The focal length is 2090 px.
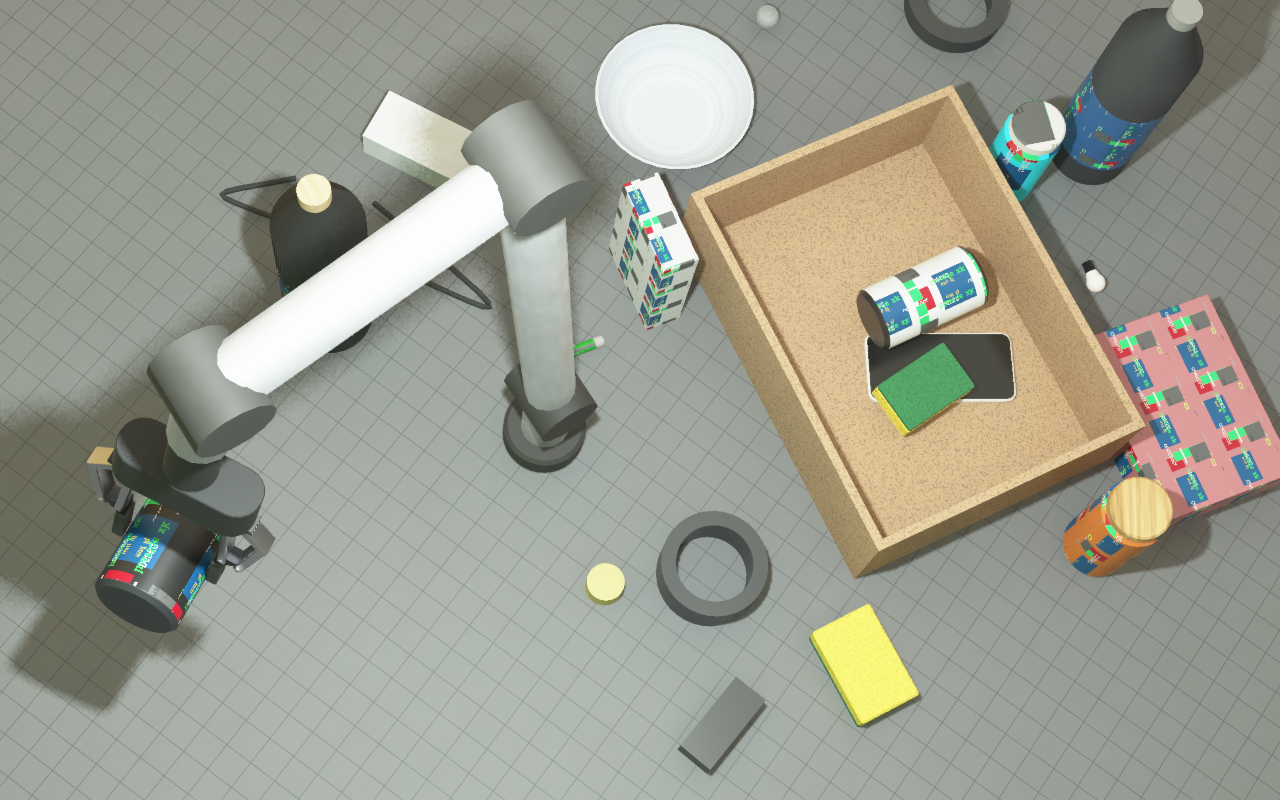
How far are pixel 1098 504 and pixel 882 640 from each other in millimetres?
247

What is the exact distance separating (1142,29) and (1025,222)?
22.0 cm

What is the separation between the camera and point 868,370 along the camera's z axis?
214.4 centimetres

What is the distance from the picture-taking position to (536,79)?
7.282 feet

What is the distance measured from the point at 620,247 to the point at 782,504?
30.7 centimetres

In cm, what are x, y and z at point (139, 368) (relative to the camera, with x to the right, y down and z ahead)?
(-49.9, -3.1, 208.0)

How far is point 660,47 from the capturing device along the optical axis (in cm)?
221.5

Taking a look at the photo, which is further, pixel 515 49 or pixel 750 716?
pixel 515 49

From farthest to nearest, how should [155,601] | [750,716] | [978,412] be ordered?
[978,412] → [750,716] → [155,601]

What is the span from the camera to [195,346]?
1.407m

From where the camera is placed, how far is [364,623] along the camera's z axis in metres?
2.024

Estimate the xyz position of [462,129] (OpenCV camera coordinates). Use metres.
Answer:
(-0.183, -0.279, 2.149)

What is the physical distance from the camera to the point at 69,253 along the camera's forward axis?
2.110 metres

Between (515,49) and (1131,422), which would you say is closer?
(1131,422)

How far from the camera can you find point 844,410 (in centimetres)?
213.6

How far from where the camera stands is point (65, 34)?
2.182 meters

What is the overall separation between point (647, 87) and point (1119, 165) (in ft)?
1.661
